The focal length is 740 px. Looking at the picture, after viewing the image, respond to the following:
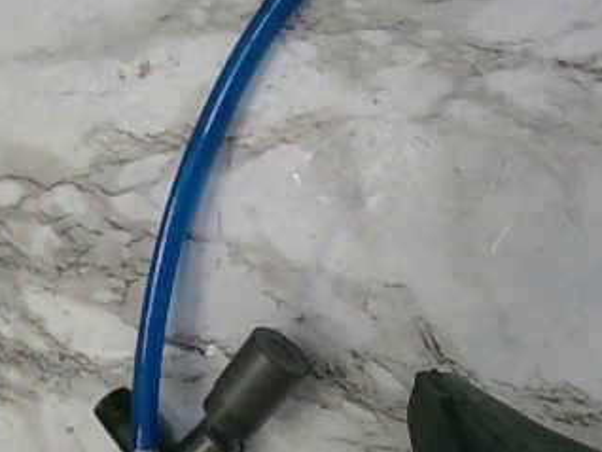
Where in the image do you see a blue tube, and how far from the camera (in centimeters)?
(192, 159), 32.4 centimeters

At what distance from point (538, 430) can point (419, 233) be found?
195mm

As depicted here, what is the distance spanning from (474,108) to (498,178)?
0.093ft

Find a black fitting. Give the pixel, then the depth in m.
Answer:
(211,434), 0.306 m

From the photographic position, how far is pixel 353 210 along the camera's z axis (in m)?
0.310

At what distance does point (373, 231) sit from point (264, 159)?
0.191 ft

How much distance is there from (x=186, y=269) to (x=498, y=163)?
0.464ft

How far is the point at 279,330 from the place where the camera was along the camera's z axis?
0.319m

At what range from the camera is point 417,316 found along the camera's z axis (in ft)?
0.978

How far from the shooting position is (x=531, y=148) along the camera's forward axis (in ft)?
0.939

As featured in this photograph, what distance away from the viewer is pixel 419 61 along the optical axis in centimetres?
30.3

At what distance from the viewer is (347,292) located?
30.9cm

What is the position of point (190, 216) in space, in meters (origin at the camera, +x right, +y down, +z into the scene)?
(-0.049, -0.004, 0.327)

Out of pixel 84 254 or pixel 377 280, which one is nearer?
pixel 377 280

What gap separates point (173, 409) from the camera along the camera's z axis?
33.6cm

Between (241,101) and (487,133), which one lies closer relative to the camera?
(487,133)

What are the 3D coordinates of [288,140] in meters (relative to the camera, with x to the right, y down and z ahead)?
(-0.006, -0.036, 0.322)

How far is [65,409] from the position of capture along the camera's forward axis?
1.178 ft
